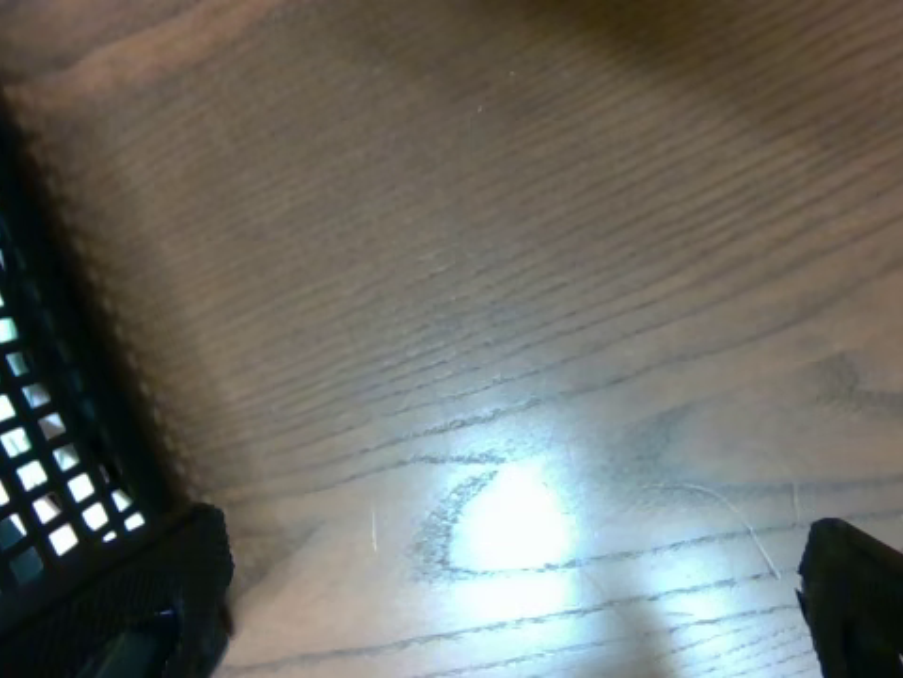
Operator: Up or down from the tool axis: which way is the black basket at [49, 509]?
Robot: Down.
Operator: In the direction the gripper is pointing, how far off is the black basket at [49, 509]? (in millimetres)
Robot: 91 mm.
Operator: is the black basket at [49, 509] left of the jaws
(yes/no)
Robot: Yes.
